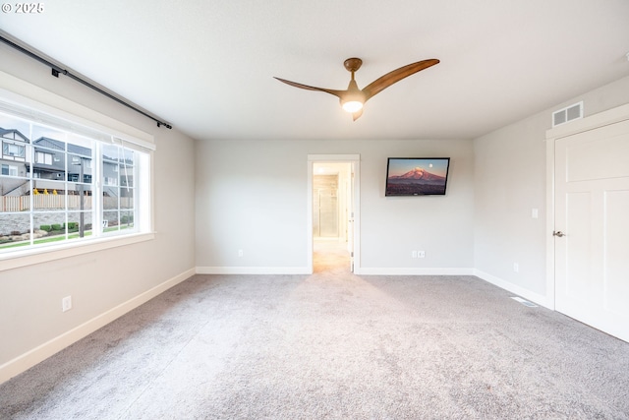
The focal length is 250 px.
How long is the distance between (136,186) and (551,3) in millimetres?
4159

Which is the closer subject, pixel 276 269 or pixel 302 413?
pixel 302 413

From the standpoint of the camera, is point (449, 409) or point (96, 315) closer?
point (449, 409)

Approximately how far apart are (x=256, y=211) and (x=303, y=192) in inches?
36.1

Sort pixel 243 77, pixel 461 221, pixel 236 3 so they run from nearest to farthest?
pixel 236 3, pixel 243 77, pixel 461 221

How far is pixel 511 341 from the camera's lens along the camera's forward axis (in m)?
2.22

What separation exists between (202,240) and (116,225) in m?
1.62

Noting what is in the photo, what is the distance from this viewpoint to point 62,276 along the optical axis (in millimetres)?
2131

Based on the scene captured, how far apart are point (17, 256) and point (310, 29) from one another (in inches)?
103

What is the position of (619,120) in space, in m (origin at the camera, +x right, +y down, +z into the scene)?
(2.84, -0.83, 2.29)

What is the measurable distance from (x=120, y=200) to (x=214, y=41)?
7.35 ft

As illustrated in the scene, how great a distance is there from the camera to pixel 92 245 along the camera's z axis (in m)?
2.39

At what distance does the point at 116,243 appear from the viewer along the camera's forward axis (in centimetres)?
268

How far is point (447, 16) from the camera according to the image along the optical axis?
1518 millimetres

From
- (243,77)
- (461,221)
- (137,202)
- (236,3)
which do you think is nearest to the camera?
(236,3)

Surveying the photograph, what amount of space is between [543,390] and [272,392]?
5.94 ft

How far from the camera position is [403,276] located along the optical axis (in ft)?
13.9

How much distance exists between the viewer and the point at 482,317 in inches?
107

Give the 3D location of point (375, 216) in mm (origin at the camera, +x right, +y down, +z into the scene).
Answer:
(1100, 123, 4410)

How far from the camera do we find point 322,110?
9.87 feet

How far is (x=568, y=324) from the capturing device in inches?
100

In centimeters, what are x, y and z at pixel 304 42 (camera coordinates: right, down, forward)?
(-7, -120, 176)

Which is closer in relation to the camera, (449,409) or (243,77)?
(449,409)
